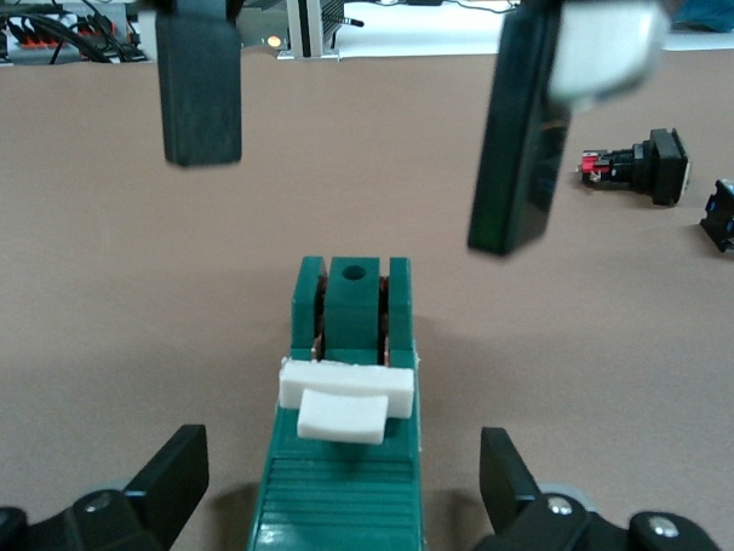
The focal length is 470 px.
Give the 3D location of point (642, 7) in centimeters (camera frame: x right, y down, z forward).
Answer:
(5.6, -5.5, 9.5)

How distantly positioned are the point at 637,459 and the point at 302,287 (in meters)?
0.13

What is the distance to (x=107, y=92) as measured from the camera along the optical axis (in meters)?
0.52

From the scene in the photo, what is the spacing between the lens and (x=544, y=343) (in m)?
0.21

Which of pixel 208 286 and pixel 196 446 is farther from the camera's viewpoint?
pixel 208 286

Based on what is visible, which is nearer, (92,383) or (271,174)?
(92,383)

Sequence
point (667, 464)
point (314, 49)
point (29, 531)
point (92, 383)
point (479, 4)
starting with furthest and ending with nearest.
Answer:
point (479, 4) → point (314, 49) → point (92, 383) → point (667, 464) → point (29, 531)

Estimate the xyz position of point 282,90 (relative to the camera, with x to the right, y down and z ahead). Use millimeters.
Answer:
(-92, -204, 516)

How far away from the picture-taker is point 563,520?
0.326ft

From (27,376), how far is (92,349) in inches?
1.01

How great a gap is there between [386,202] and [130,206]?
0.564 ft

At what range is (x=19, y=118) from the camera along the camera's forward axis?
46.2cm

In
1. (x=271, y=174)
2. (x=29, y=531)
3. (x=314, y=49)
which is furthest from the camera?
(x=314, y=49)

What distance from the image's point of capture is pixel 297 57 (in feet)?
2.02

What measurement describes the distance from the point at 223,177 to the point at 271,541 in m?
0.28

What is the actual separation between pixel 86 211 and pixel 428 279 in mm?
231

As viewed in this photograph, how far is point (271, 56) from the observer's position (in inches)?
25.31

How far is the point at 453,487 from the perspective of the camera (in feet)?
0.51

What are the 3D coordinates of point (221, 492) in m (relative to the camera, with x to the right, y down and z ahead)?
(-0.048, 0.072, 0.155)

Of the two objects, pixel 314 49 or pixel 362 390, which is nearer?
pixel 362 390

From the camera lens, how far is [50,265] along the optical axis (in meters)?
0.26

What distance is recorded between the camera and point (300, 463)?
0.13 m
